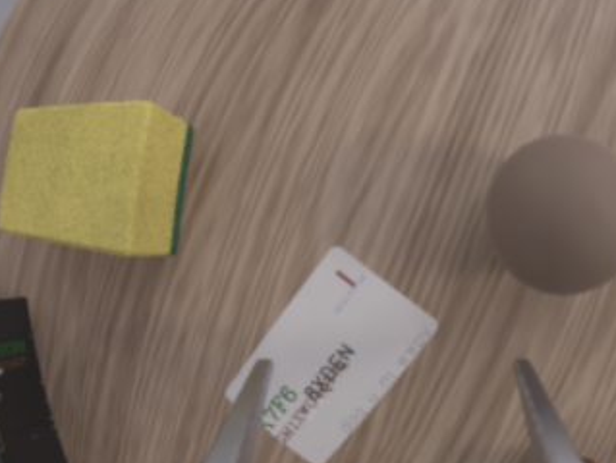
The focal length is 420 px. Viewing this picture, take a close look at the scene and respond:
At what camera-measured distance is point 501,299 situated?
15.5 centimetres

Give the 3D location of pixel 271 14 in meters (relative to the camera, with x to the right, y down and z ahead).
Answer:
(-0.021, -0.104, 0.185)

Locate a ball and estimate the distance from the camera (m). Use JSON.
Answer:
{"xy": [564, 215], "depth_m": 0.101}

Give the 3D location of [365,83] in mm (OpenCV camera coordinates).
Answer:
(23, -63, 172)

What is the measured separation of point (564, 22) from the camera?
0.152 meters

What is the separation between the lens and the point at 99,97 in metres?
0.207

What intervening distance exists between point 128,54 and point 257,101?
0.088 meters

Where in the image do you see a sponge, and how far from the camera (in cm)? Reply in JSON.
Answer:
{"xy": [97, 178], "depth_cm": 15.6}

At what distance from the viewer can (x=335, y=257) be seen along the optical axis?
0.170 m

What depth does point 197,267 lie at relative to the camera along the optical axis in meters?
0.186

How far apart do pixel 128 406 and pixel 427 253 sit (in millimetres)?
167

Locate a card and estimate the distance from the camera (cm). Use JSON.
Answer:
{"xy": [335, 355], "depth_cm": 16.9}

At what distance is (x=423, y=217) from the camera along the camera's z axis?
164 millimetres

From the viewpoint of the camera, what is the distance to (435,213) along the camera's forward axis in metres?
0.163

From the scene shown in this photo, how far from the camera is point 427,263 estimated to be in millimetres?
162

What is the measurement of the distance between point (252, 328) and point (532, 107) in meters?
0.154
